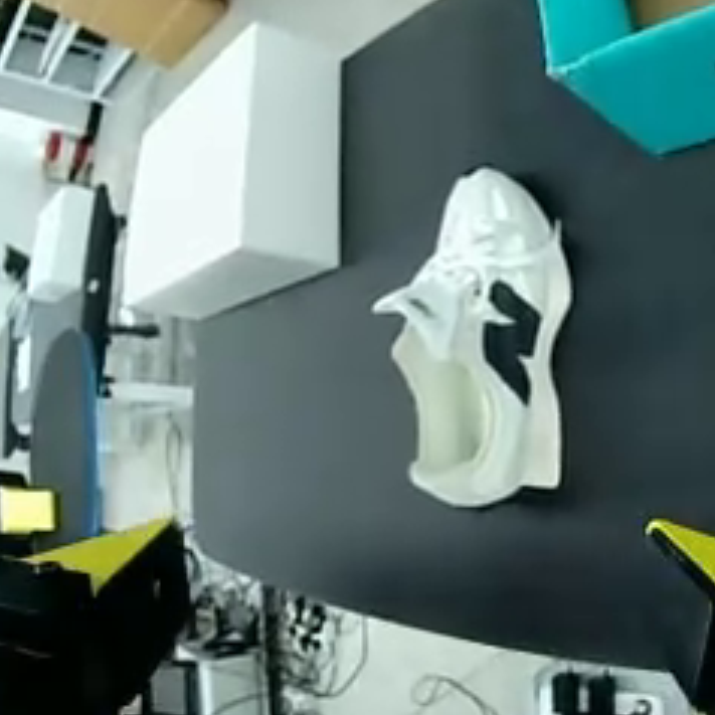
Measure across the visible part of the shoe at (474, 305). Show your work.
Actual span ≈ 27.1 cm
Edge pixels: (451, 189), (512, 497)
Span in pixels = √((512 − 451)² + (497 − 189)²) = 314 px
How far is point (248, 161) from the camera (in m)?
0.691
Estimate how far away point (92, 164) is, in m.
4.627
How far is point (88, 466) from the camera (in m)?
0.284
